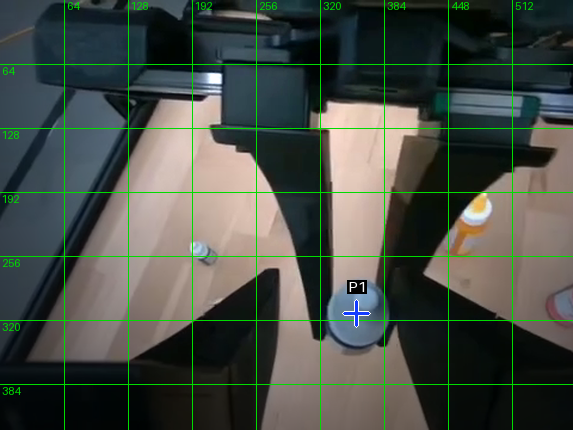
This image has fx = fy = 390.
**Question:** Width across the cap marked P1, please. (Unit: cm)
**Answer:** 1.8 cm.

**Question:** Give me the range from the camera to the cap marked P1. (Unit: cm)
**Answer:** 10.6 cm.

